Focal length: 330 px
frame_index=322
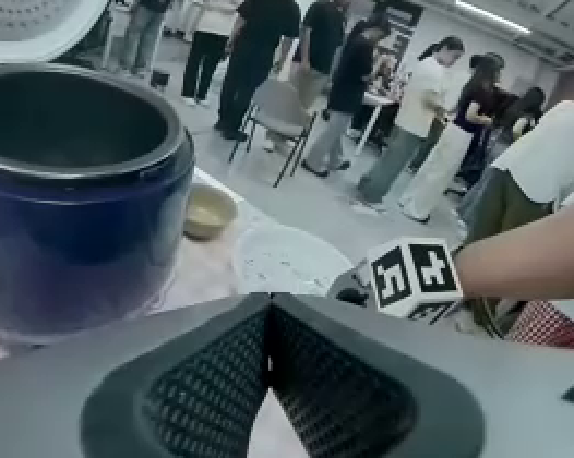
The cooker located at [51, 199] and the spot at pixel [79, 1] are 0.3 m apart.
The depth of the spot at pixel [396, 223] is 2.8 m.
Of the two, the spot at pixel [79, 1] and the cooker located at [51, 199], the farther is the spot at pixel [79, 1].
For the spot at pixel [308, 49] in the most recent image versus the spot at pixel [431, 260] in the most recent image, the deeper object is the spot at pixel [308, 49] in the most recent image.
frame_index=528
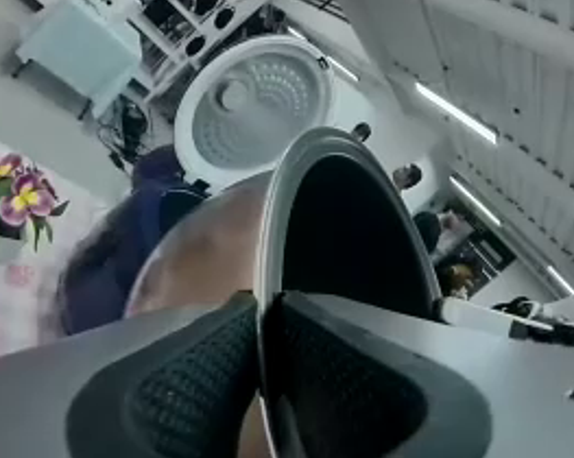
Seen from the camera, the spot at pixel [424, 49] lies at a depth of 3.3 m.
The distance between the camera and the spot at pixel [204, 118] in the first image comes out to 3.0 m.
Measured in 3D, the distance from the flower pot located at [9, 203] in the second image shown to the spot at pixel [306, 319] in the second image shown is 0.3 m.
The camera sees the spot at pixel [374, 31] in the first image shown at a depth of 2.4 m.
